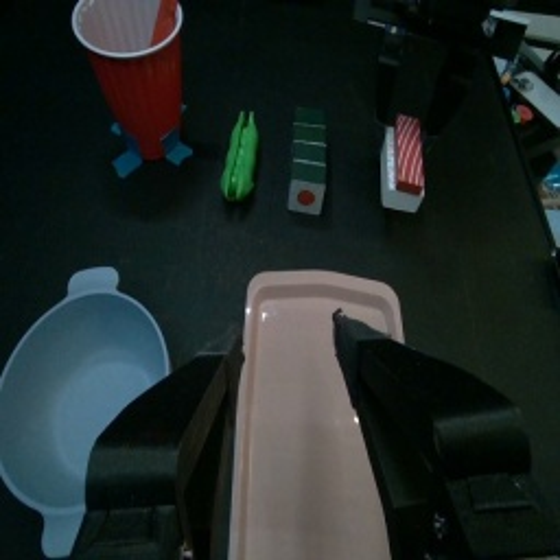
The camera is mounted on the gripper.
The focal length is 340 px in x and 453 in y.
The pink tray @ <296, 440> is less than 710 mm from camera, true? yes
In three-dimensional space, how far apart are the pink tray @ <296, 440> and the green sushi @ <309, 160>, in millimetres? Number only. 211
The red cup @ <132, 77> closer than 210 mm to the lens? no
